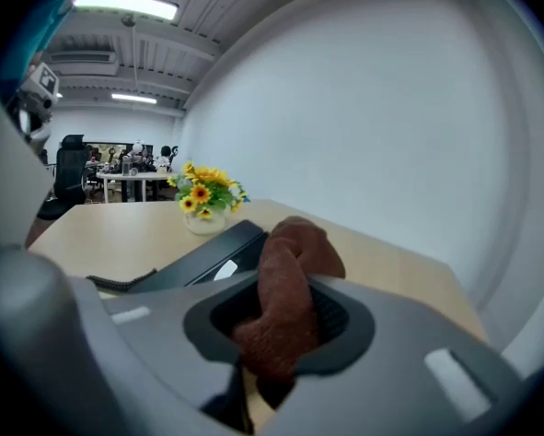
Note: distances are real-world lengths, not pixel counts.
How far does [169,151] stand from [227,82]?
1.877 m

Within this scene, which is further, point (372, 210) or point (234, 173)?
point (234, 173)

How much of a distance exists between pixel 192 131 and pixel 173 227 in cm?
300.7

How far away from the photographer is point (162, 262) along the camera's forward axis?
0.214 m

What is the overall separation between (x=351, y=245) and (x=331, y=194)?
0.294 metres

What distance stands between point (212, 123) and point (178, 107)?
3.551 metres

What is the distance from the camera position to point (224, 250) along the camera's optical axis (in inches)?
6.49

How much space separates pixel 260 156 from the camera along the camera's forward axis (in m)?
0.972

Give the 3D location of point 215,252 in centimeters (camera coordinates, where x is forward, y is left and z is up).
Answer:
(16.4, 6.9, -4.2)

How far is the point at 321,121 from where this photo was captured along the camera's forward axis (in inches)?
23.30

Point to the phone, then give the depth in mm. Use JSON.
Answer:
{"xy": [204, 260], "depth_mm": 154}

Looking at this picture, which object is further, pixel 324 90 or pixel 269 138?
pixel 269 138

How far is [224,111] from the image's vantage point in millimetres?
1379

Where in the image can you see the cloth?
[284, 294]

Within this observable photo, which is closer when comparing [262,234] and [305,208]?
[262,234]

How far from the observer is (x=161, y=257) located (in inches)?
8.83

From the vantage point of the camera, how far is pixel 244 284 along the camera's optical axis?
87mm

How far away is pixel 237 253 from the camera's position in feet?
0.524

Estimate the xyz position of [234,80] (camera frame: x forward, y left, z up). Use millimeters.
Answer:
(1203, 483, 1639)
